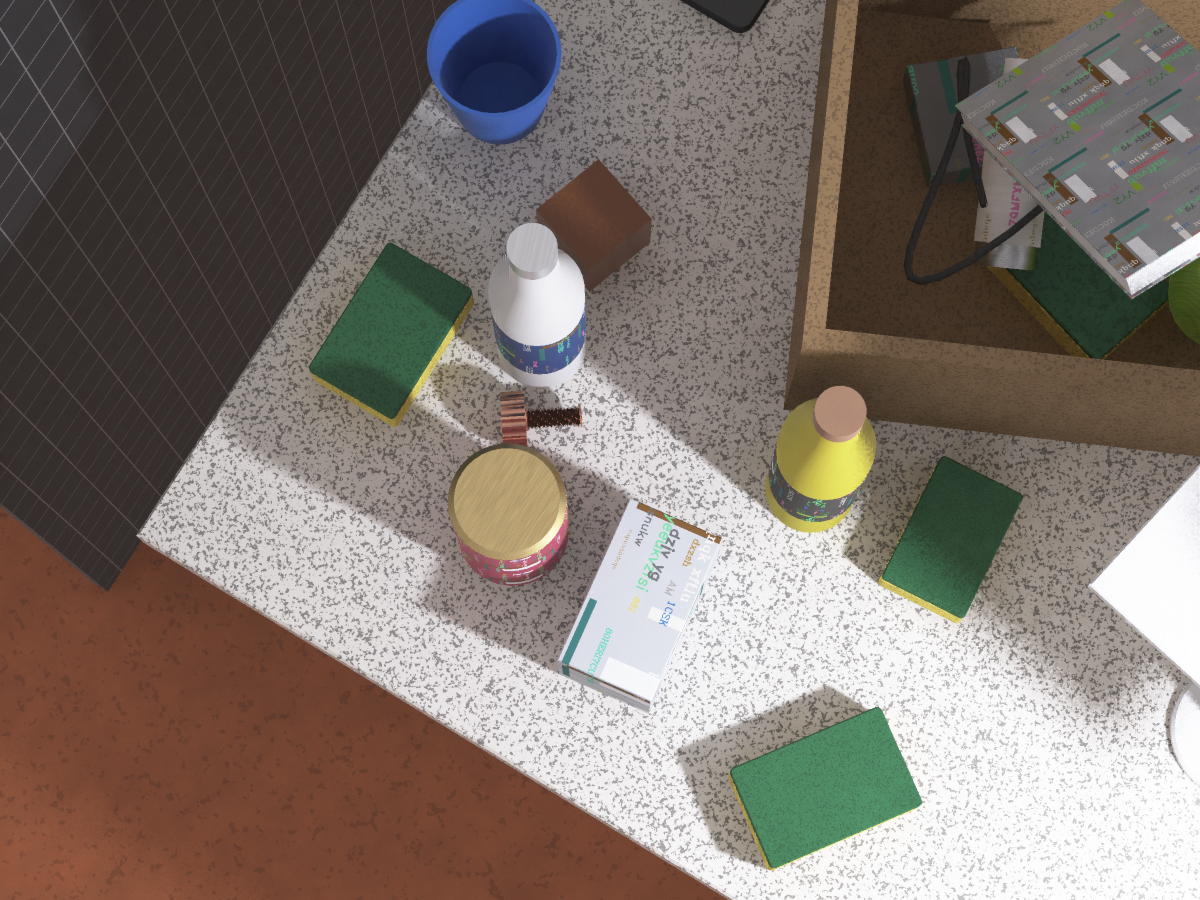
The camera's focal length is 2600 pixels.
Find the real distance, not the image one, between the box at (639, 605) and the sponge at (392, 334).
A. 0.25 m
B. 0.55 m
A.
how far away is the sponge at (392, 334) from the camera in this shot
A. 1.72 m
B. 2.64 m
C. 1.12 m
A.
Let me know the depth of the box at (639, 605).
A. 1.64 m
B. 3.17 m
A.
